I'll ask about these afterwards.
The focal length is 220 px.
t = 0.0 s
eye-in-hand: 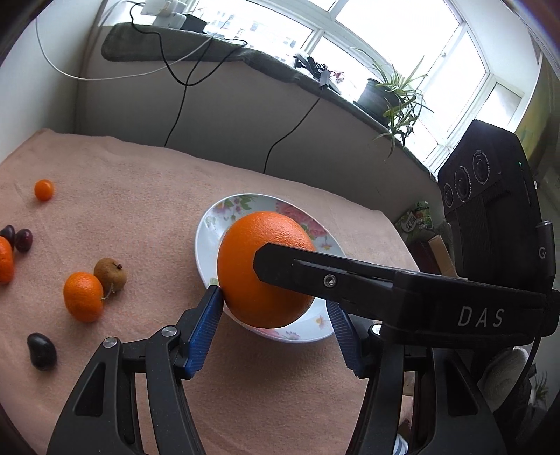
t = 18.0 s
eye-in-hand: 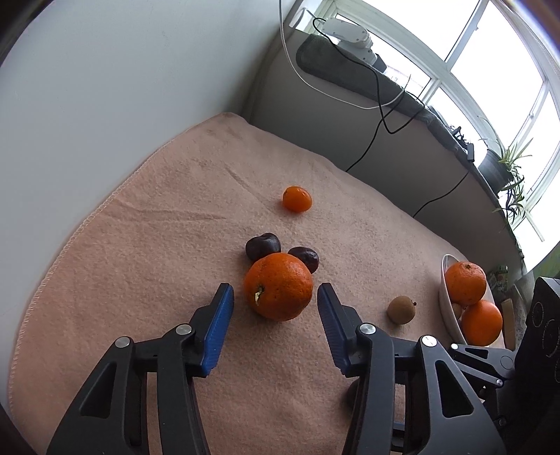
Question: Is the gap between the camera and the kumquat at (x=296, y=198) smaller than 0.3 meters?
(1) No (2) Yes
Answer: 2

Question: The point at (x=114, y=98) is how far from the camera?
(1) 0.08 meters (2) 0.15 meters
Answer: 1

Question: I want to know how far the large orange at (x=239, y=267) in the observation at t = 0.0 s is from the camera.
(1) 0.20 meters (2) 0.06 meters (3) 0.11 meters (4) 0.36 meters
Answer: 3

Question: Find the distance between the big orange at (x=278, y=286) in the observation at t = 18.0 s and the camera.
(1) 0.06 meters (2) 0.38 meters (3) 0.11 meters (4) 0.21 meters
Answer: 3

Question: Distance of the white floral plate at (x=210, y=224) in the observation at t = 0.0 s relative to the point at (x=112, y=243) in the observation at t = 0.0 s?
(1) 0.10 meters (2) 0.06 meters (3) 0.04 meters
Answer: 1

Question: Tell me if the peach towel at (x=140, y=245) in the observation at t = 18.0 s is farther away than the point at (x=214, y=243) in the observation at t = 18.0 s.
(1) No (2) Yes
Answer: 1

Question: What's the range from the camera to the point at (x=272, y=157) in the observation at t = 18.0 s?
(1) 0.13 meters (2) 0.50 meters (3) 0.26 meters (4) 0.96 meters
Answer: 3

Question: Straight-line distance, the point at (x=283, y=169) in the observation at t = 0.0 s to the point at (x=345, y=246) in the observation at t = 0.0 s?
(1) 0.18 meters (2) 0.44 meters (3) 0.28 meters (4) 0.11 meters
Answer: 3

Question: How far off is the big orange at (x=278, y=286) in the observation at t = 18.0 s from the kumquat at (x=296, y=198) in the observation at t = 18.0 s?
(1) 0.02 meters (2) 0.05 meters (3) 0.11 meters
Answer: 3

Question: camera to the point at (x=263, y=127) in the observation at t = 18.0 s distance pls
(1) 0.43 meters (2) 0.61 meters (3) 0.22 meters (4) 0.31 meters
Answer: 1

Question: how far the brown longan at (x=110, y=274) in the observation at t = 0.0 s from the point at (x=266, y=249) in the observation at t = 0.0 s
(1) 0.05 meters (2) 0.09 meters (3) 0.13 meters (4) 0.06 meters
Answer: 3

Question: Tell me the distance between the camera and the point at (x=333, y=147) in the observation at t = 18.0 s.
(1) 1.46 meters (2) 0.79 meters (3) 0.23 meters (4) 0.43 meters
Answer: 4

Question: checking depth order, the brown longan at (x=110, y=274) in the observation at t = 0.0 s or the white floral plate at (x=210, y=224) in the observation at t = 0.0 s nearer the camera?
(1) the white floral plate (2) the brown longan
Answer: 2

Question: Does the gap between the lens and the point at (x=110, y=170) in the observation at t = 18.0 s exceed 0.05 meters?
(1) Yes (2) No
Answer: 1

